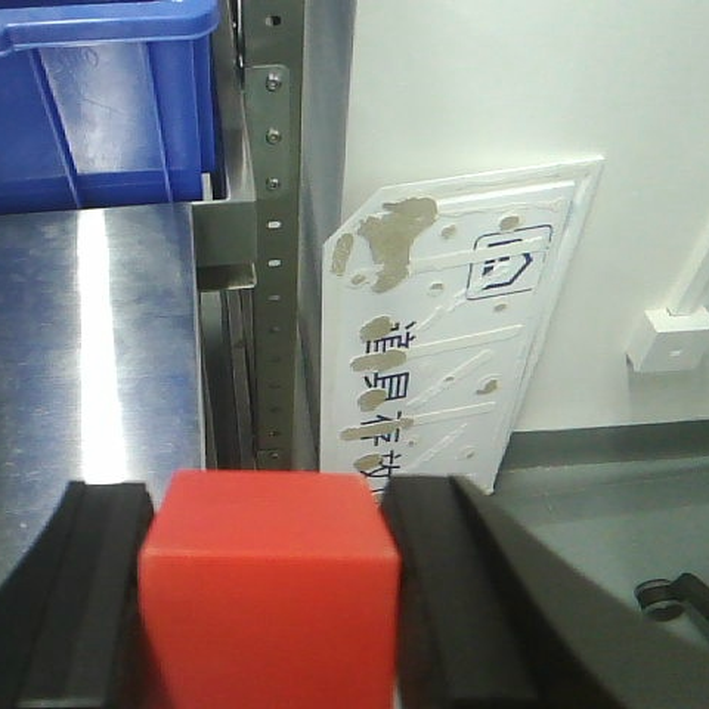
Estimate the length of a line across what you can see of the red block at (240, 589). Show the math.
Real span ~ 3.2 cm
Edge pixels: (139, 589), (399, 589)
Span in the image = 399 - 139 = 260 px
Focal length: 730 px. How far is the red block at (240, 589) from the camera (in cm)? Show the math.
Distance from the camera = focal length * real span / span in the image = 730 * 3.2 / 260 = 9.0 cm
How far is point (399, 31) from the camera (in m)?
0.668
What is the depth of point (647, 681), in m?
0.063
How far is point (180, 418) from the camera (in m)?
0.380
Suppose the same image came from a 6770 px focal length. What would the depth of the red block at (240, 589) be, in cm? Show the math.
Distance from the camera = focal length * real span / span in the image = 6770 * 3.2 / 260 = 83.3 cm
